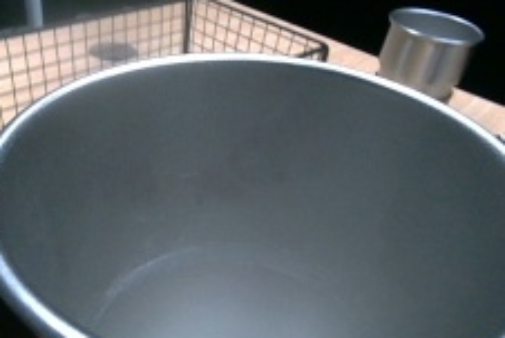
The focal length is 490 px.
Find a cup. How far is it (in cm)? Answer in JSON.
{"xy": [430, 43], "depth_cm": 38.7}
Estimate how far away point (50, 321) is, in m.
0.051
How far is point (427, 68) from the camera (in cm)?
39.9
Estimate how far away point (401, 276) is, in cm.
9.3
